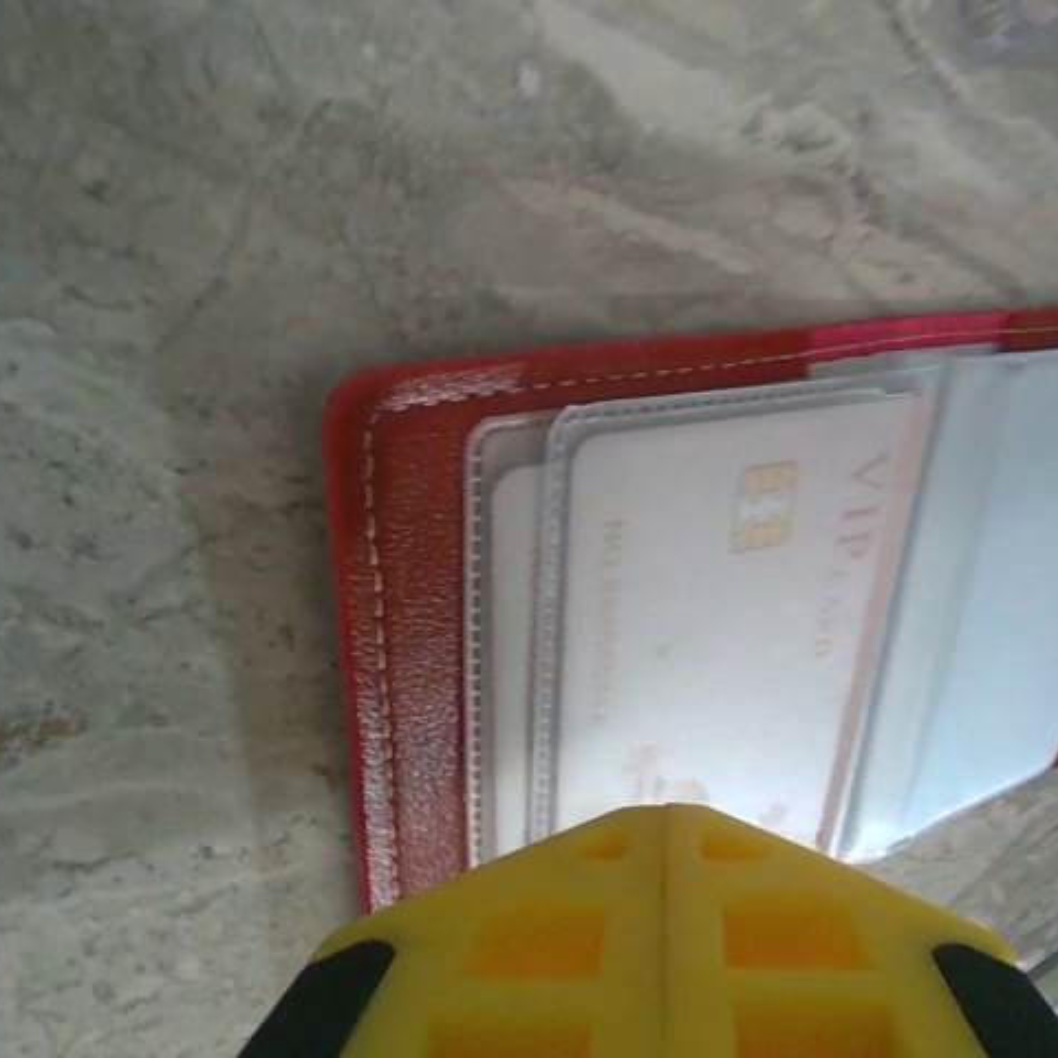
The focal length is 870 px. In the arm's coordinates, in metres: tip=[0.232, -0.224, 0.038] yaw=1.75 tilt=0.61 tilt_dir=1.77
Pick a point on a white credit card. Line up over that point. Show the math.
White credit card: pixel (735, 541)
Where the gripper would land: (577, 764)
Offset right in the image ≈ 0.023 m
Offset up in the image ≈ 0.025 m
Image right, in the arm's axes = (cos(yaw), sin(yaw)) = (cos(1.75), sin(1.75)) = (-0.178, 0.984)
Image up, in the arm's axes = (-sin(yaw), cos(yaw)) = (-0.984, -0.178)
Move = offset right × image right + offset up × image up = 0.023 × (-0.178, 0.984) + 0.025 × (-0.984, -0.178) = (-0.029, 0.018) m
Goal = tip + move = (0.232, -0.224) + (-0.029, 0.018) = (0.203, -0.206) m
Length of the move = √((-0.029)² + 0.018²) = 0.034 m
Lined up to begin with (within 0.02 m)? 0.034 ≥ 0.02, so no
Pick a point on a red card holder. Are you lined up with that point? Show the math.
Red card holder: pixel (402, 424)
Where the gripper would land: (577, 764)
Offset right in the image ≈ -0.016 m
Offset up in the image ≈ 0.047 m
Image right, in the arm's axes = (cos(yaw), sin(yaw)) = (cos(1.75), sin(1.75)) = (-0.178, 0.984)
Image up, in the arm's axes = (-sin(yaw), cos(yaw)) = (-0.984, -0.178)
Move = offset right × image right + offset up × image up = -0.016 × (-0.178, 0.984) + 0.047 × (-0.984, -0.178) = (-0.043, -0.024) m
Goal = tip + move = (0.232, -0.224) + (-0.043, -0.024) = (0.189, -0.248) m
Length of the move = √((-0.043)² + (-0.024)²) = 0.049 m
Lined up (within 0.02 m)? 0.049 ≥ 0.02, so no
